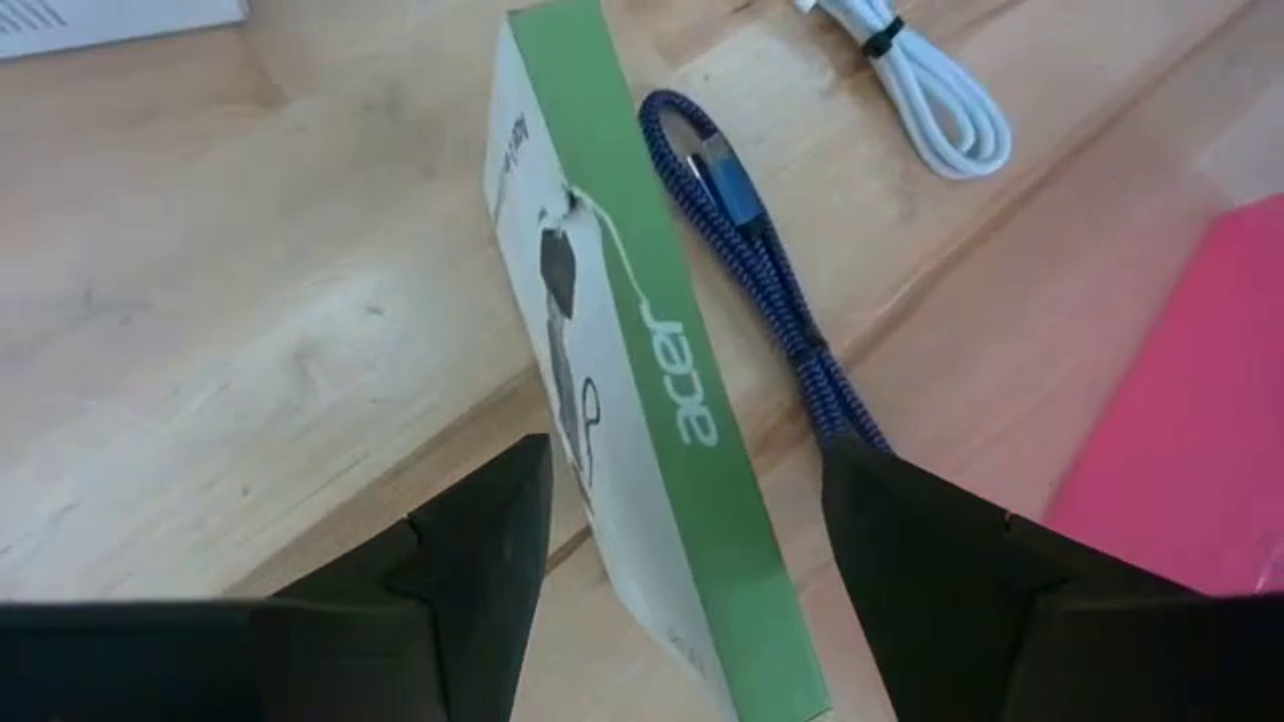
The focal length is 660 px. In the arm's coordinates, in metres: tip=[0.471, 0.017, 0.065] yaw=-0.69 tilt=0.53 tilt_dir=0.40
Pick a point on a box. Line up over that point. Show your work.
Box: at (645, 422)
Spot straight below the gripper: (703, 474)
Gap right in the image ≈ -0.013 m
Gap up in the image ≈ 0.008 m
Image right, in the arm's axes = (cos(yaw), sin(yaw)) = (cos(-0.69), sin(-0.69)) = (0.771, -0.637)
Image up, in the arm's axes = (-sin(yaw), cos(yaw)) = (0.637, 0.771)
Move = gap right · image right + gap up · image up = -0.013 · (0.771, -0.637) + 0.008 · (0.637, 0.771) = (-0.005, 0.014) m
Goal = tip + move = (0.471, 0.017) + (-0.005, 0.014) = (0.466, 0.031) m
Distance to move = √((-0.005)² + 0.014²) = 0.015 m
Lined up before the move (within 0.02 m)? 0.015 < 0.02, so yes
